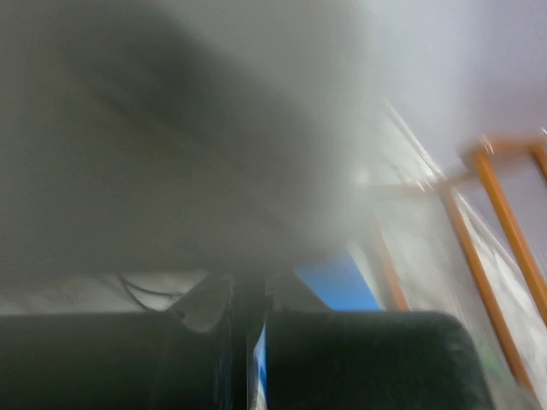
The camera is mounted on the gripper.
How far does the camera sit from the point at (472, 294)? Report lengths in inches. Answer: The z-distance from the camera to the point at (472, 294) is 19.2 in.
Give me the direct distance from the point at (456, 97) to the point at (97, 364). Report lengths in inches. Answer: The point at (97, 364) lies at a distance from the point at (456, 97) of about 22.7 in.
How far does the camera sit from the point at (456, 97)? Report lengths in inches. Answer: From the viewpoint of this photo, the point at (456, 97) is 19.6 in away.
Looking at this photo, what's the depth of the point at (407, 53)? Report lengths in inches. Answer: Looking through the camera, the point at (407, 53) is about 20.1 in away.
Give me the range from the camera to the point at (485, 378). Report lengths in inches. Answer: Relative to the camera, the point at (485, 378) sits at a depth of 1.2 in.
